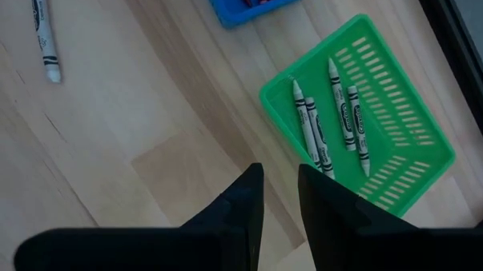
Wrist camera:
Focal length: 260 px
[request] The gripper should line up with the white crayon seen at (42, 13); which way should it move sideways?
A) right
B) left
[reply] B)
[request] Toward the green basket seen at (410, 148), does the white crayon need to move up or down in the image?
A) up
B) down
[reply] B)
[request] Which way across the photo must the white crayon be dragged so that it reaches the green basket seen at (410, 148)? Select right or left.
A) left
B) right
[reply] B)
